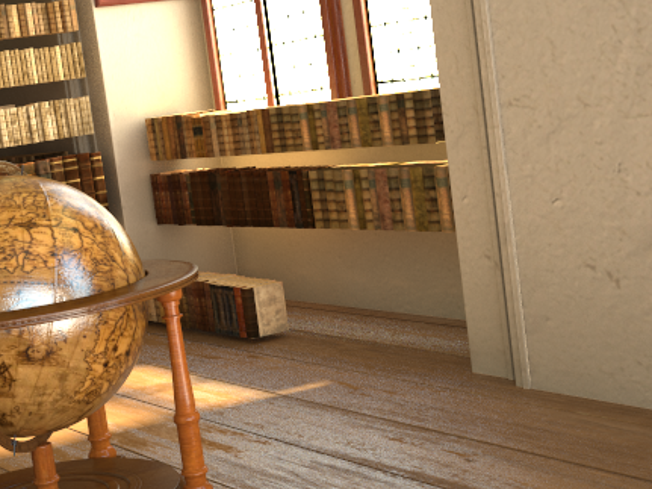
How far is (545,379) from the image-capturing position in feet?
20.8

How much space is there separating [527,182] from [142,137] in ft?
14.8

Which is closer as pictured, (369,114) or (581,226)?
(581,226)

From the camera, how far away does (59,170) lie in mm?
9613

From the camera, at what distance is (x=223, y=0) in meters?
9.99

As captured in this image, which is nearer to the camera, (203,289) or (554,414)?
(554,414)

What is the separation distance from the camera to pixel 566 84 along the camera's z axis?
5.89 metres

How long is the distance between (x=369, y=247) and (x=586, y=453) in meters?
3.88

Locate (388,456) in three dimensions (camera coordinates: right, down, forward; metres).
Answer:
(0.25, 0.87, 5.56)

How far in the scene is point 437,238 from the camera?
841cm

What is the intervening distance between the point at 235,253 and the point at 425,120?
3.55 meters

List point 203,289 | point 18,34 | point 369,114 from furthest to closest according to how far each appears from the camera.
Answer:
point 18,34, point 203,289, point 369,114

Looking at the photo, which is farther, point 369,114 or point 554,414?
point 369,114

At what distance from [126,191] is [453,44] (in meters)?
4.04

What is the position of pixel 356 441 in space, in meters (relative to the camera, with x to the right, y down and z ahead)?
(0.13, 0.86, 5.85)

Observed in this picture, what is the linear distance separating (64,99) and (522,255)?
508 cm

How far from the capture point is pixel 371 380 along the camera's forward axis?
698 centimetres

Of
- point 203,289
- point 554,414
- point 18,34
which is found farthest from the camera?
point 18,34

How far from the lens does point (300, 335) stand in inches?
335

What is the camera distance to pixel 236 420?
648 cm

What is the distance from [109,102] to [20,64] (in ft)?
2.42

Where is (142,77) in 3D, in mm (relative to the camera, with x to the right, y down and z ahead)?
(-1379, -1253, 10048)

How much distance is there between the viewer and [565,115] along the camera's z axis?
594 cm
